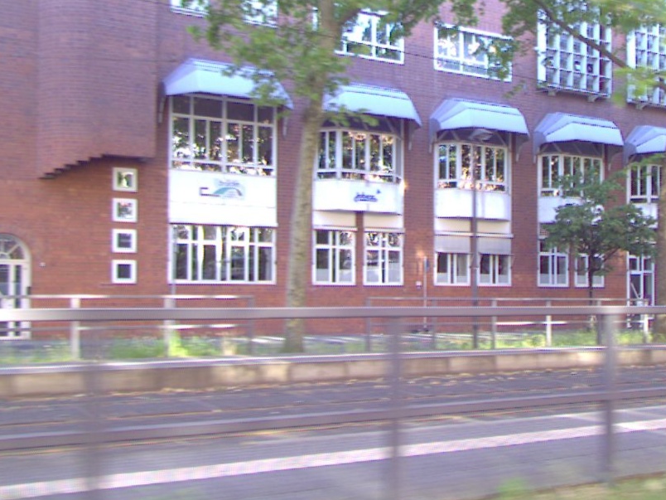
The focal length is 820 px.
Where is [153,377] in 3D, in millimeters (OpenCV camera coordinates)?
(-2583, 1787, 12012)

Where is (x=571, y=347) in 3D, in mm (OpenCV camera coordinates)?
(4662, 1821, 15554)

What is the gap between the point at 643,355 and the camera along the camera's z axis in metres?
16.4

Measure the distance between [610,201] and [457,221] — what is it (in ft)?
21.1

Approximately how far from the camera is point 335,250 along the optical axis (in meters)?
31.9

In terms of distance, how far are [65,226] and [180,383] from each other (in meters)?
17.2

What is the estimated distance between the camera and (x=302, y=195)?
15.8 metres

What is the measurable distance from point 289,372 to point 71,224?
17.0 m

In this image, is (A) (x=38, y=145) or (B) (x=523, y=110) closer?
(A) (x=38, y=145)

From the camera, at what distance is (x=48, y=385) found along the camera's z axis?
11.4 meters

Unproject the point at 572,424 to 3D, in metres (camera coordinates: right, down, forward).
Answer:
(1.92, 1.33, 6.35)

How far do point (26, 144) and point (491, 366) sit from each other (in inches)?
739

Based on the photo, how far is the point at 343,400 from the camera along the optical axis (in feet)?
33.8

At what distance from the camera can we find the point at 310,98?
1592 cm

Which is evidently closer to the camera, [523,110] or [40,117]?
[40,117]

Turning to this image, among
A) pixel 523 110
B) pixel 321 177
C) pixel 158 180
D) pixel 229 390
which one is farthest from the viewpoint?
pixel 523 110

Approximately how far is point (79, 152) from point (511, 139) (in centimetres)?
1833

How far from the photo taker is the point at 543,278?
119 ft

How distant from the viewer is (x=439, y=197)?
1329 inches

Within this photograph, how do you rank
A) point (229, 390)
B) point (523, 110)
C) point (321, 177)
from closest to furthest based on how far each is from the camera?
point (229, 390)
point (321, 177)
point (523, 110)

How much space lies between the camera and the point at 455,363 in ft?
47.0

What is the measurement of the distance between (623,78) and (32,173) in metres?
23.8

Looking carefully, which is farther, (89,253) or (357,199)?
(357,199)
